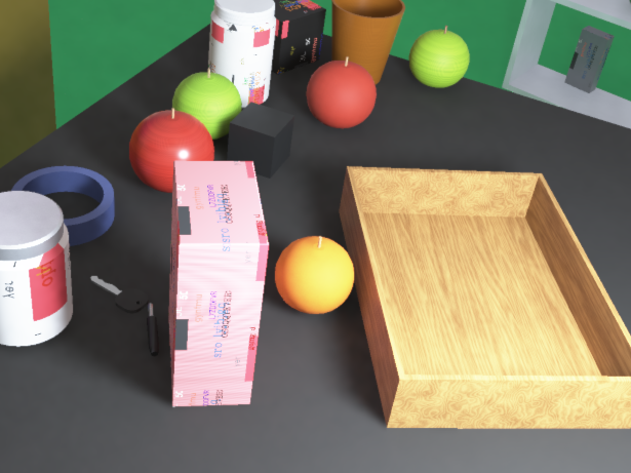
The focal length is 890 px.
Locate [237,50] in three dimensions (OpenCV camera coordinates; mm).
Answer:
(-86, -204, 977)

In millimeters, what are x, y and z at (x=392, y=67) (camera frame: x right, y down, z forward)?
(99, -219, 1158)

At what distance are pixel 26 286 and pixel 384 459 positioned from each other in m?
0.295

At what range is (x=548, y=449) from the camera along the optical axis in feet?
2.263

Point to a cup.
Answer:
[364, 32]

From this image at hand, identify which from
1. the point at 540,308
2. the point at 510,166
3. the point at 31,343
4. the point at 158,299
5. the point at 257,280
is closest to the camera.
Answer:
the point at 257,280

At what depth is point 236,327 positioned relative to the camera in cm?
63.1

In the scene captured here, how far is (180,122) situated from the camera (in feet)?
2.783

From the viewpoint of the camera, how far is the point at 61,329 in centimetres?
71.1

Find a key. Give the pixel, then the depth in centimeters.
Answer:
(124, 297), 75.6 centimeters

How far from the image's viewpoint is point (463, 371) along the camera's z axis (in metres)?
0.739

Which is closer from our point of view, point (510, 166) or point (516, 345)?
point (516, 345)

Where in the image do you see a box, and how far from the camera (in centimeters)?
[214,281], 60.1 centimeters

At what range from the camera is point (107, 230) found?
82.8cm

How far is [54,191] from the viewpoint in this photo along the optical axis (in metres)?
0.863

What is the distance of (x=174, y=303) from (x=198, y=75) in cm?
37.7

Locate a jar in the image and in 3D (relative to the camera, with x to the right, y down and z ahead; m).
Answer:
(243, 41), at (-0.078, -0.213, 0.970)

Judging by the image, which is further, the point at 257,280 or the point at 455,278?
the point at 455,278

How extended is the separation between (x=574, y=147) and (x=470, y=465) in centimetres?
50.6

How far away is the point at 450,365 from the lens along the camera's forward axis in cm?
74.2

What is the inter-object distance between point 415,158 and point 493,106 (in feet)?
0.573
